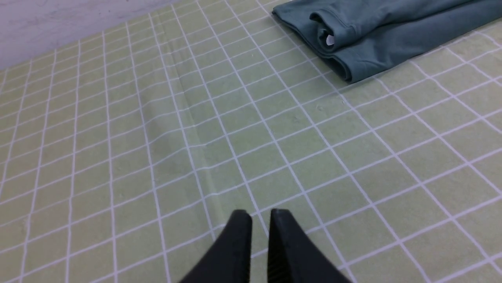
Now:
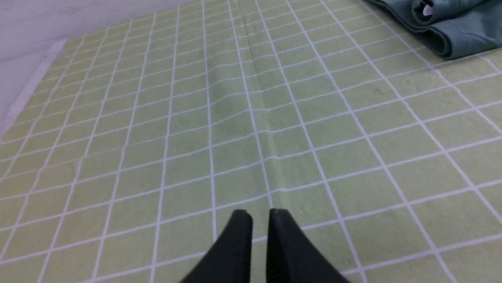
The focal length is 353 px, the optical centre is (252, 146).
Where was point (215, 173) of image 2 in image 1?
[161, 215]
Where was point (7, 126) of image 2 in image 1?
out of view
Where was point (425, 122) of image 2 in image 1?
[333, 147]
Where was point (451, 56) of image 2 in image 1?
[352, 81]
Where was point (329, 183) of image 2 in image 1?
[261, 213]
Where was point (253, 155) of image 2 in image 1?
[194, 193]
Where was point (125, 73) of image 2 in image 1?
[58, 114]
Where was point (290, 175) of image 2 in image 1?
[228, 209]
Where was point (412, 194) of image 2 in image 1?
[326, 216]
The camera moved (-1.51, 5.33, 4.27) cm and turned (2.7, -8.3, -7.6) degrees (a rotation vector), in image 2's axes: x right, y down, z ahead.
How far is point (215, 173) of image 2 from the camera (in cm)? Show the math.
Match in image 1: (161, 215)
Lens distortion: small
Corrected for the turn = (161, 215) rotated by (-2.7, 8.3, 7.6) degrees = (204, 221)
Shift in y = 221 − 173 = 48 px
Pixels from centre = 221 − 146 = 75 px
Depth = (focal length × move down − pixels from centre × move ahead) ÷ shift = (353 × 5.33 − 75 × 4.27) ÷ 48 = (1881.49 − 320.25) ÷ 48 = 1561.24 ÷ 48 = 32.5 cm
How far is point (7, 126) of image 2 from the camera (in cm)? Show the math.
Match in image 1: out of view, so can't triangulate
Depth ≈ 48.2 cm
